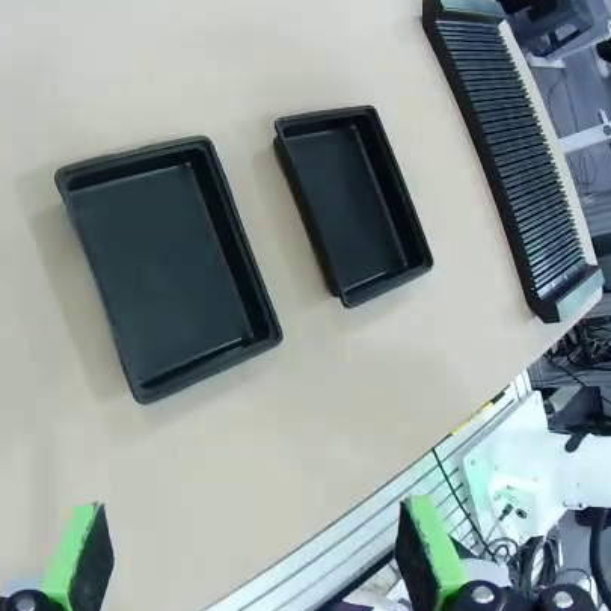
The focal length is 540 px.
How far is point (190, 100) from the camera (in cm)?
46.2
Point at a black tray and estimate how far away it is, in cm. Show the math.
Location: (154, 217)
Endpoints: (131, 153), (211, 374)
Span in the image = √((211 - 131)² + (374 - 153)²) = 235 px
Physical span ≈ 18.9 cm
Depth = focal length · physical span / span in the image = 540 · 18.9 / 235 = 43.4 cm
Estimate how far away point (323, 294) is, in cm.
52.2
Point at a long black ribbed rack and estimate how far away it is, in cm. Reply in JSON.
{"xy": [557, 276], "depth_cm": 70.5}
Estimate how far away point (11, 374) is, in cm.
38.0
